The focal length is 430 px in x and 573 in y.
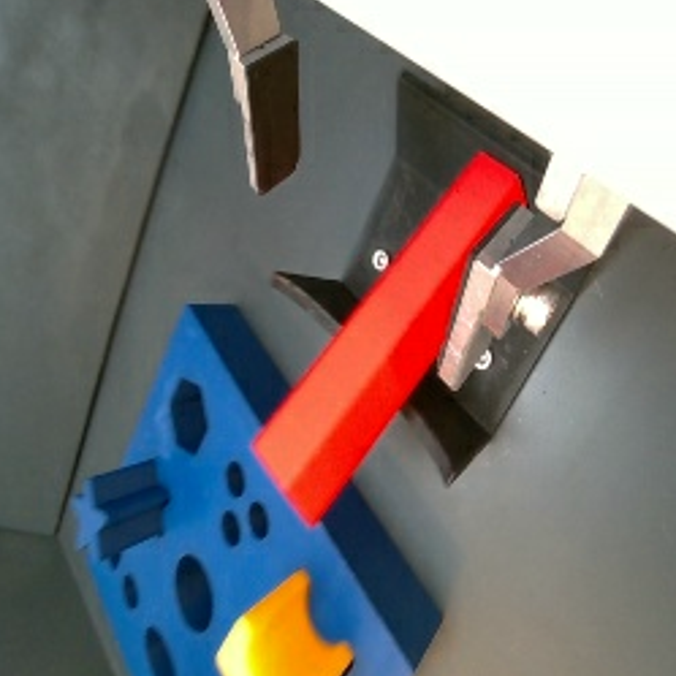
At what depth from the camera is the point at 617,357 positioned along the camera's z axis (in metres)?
0.211

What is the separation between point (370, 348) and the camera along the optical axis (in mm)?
181

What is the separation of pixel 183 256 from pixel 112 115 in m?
0.108

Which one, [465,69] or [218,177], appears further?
[218,177]

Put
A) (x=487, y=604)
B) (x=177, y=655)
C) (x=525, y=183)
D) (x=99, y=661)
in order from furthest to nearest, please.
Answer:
(x=99, y=661) → (x=177, y=655) → (x=487, y=604) → (x=525, y=183)

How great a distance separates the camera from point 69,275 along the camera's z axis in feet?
1.322

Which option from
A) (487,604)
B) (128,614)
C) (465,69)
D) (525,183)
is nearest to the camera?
(465,69)

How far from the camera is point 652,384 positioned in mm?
204

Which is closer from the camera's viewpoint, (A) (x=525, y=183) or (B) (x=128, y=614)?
(A) (x=525, y=183)

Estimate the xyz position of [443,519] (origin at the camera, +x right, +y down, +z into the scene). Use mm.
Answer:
(64, 83, 259)

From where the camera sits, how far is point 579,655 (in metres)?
0.222

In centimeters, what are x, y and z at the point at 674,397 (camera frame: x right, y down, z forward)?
(15.7, 2.1, 20.0)

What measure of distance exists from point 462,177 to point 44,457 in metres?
0.496

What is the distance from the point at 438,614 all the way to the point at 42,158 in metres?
0.416

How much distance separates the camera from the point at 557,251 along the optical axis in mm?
97

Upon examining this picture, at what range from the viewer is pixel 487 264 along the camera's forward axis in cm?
10.5

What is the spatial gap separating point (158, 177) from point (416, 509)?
12.54 inches

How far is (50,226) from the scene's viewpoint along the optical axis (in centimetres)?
38.4

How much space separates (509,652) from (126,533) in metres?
0.257

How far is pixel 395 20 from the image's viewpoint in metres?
0.080

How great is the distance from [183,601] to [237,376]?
14.5 cm

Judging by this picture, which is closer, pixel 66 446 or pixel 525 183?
pixel 525 183

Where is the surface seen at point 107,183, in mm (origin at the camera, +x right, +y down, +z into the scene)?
(-210, -106, 381)
